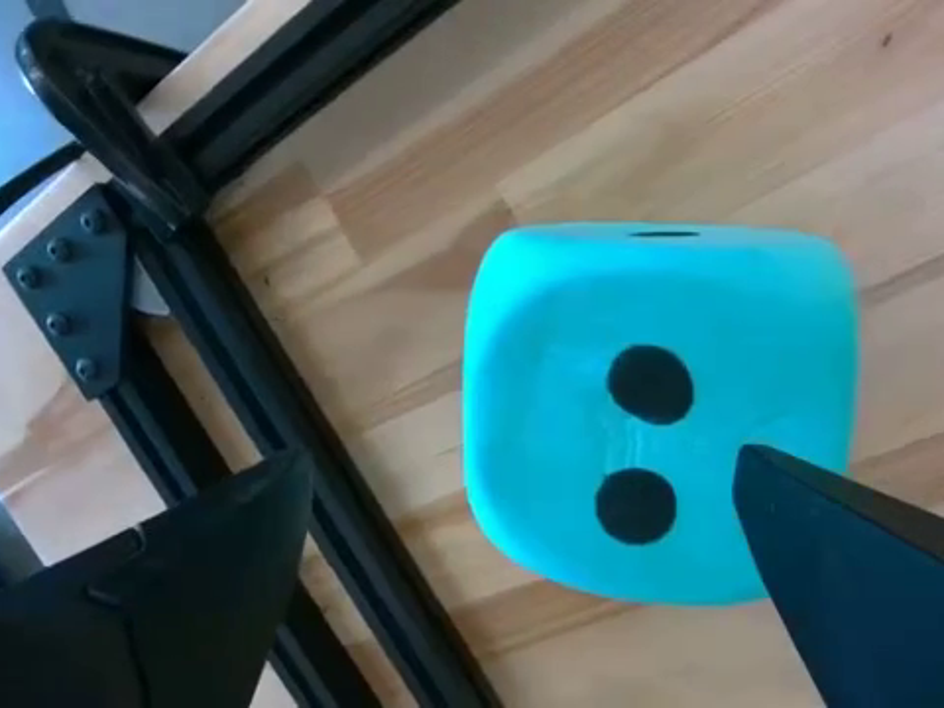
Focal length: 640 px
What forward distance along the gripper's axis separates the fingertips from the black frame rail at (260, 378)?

approx. 0.12 m

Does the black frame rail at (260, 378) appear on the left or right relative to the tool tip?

left

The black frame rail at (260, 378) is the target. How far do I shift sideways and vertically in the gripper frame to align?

0.09 m left, then 0.03 m down

